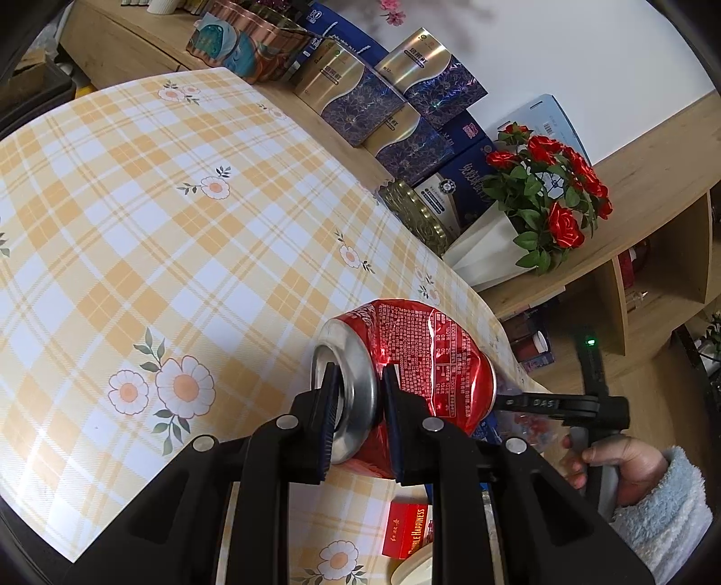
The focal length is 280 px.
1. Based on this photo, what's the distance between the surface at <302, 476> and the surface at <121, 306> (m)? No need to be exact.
That's roughly 0.16 m.
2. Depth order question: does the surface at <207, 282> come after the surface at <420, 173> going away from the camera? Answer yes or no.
no
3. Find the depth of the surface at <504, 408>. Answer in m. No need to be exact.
Close to 0.26 m.
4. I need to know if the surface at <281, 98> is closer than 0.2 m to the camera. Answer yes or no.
no
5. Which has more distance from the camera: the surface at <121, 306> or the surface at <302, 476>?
It's the surface at <121, 306>.
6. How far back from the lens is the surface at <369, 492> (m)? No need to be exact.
The camera is 0.20 m from the surface at <369, 492>.
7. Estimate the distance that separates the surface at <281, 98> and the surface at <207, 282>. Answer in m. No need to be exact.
I'd say 0.50 m.
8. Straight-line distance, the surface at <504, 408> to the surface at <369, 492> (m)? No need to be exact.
It's about 0.17 m.
